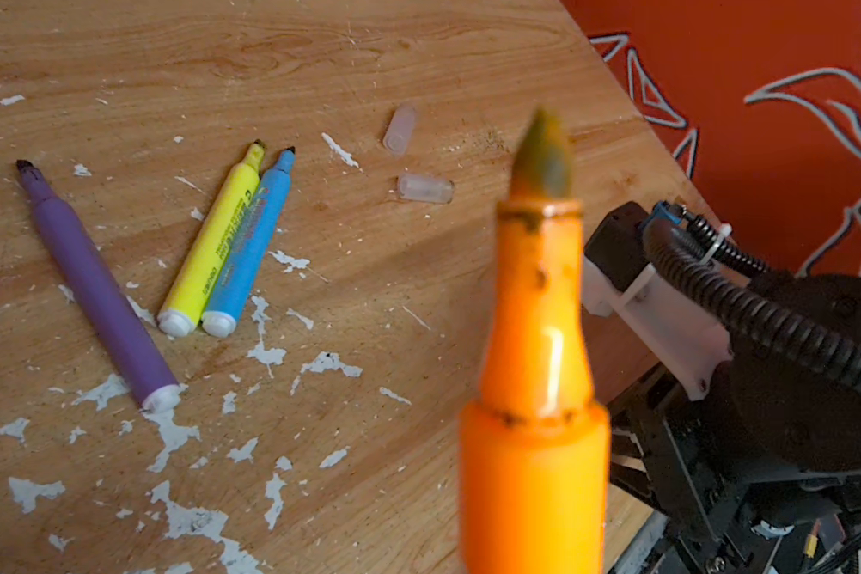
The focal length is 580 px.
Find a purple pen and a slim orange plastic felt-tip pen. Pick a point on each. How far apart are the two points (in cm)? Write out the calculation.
Purple pen: pixel (102, 301), depth ≈ 24.4 cm
Slim orange plastic felt-tip pen: pixel (532, 423), depth ≈ 5.2 cm
Difference across the image ≈ 17.5 cm
Depth difference = 24.4 - 5.2 = 19.2 cm
Total distance = sqrt(difference across the image^2 + depth difference^2) = sqrt(17.5^2 + 19.2^2) = 26.0 cm
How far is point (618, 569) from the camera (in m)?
0.347
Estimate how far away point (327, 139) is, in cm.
36.7
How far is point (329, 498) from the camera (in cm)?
27.1
